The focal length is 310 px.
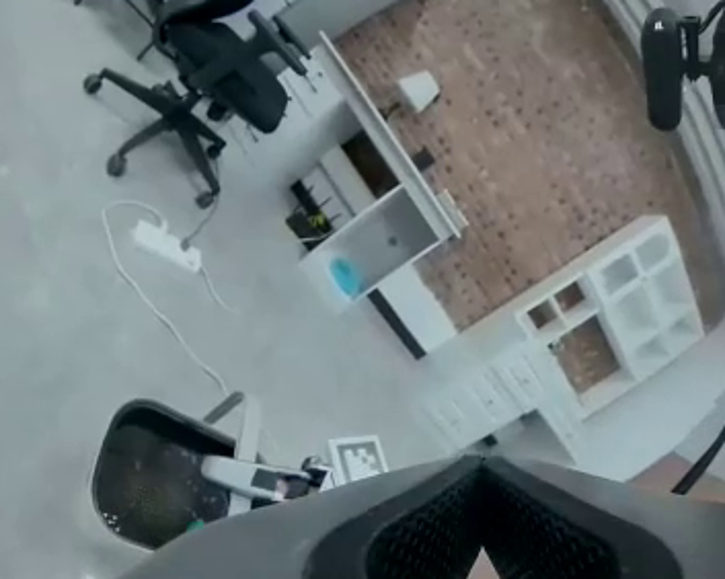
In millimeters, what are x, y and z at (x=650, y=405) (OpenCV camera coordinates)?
(1990, 854, 1489)

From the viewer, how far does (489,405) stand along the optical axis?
1.405m

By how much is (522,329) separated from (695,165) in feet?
5.965

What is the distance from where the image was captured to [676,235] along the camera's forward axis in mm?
1426

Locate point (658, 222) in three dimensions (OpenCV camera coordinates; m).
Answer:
(1.647, -0.433, 1.233)

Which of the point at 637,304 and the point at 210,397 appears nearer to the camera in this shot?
the point at 210,397

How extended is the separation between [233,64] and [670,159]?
8.092 feet

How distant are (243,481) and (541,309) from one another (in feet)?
6.348

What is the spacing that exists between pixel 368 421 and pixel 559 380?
1438 mm

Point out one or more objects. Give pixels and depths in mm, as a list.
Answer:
- white cubby shelf (621, 306): 1484 mm

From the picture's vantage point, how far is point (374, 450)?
1.101 feet

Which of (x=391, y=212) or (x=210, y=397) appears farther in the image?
(x=391, y=212)

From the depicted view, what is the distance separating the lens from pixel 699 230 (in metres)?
1.357

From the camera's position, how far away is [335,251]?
1748 mm

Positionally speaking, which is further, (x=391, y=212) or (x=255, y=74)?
(x=391, y=212)

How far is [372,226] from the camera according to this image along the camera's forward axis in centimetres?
184.8

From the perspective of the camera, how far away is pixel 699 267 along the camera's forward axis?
1.405m

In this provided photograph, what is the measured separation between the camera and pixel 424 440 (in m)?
1.458
